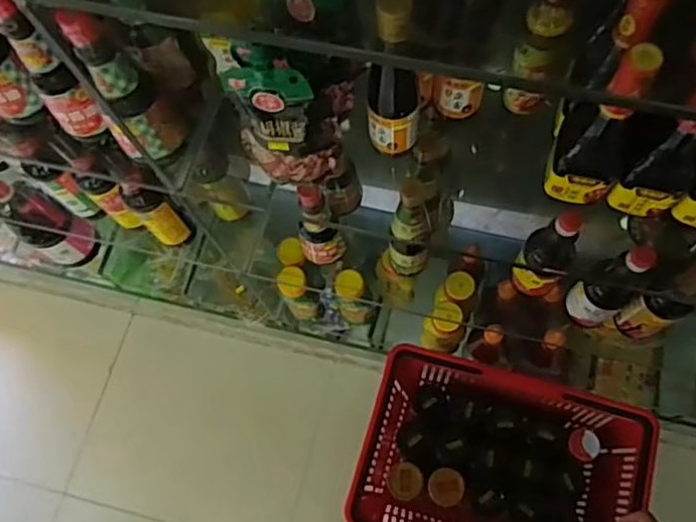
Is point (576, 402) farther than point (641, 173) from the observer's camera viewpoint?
Yes

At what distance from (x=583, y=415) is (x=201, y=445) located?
1.070m

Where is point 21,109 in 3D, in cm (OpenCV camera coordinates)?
(-38.9, -18.1, 74.3)

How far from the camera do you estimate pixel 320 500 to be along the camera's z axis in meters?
1.621

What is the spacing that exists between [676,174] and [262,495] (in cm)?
140.1

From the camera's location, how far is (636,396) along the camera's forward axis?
141.6 cm

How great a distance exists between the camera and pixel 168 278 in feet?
5.220

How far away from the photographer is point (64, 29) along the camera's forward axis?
1.809 feet

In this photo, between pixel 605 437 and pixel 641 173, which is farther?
pixel 605 437

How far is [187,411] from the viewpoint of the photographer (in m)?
1.761

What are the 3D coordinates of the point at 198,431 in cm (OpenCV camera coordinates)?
(-42.3, 48.7, 173.8)

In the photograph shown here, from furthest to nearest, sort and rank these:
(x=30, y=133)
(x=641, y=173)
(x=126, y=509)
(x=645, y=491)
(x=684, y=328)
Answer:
(x=126, y=509), (x=684, y=328), (x=645, y=491), (x=30, y=133), (x=641, y=173)

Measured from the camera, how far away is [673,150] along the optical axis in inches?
22.15

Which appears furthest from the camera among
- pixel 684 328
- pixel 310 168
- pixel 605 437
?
pixel 684 328

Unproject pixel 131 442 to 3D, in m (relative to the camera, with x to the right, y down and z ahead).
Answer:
(-0.616, 0.519, 1.748)

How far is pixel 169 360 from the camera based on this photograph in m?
1.802

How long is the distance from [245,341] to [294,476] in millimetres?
406

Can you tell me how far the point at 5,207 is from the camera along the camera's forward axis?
3.987ft

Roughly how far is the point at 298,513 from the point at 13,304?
1.124m

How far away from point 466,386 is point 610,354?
0.480 meters

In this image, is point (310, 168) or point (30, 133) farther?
point (30, 133)

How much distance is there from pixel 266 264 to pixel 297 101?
88.3cm

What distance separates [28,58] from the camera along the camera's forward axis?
63.2 centimetres
